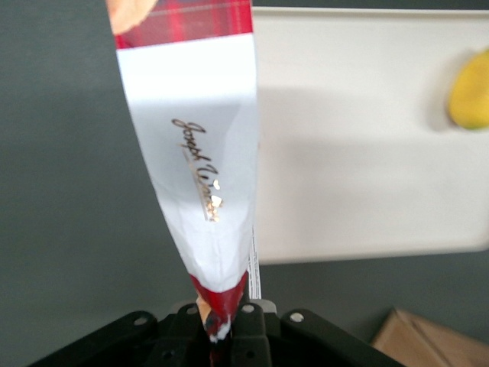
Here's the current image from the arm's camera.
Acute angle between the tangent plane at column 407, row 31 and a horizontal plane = 1°
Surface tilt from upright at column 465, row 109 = 12°
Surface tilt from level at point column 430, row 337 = 89°
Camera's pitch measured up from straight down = 17°
